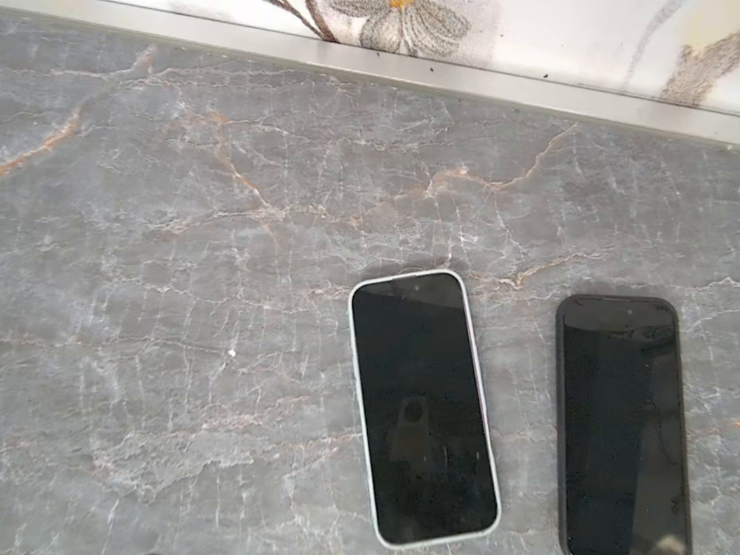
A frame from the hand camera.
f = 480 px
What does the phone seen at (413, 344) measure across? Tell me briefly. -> Close to 75 millimetres.
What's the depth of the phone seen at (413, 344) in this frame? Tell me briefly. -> 294 millimetres or so.
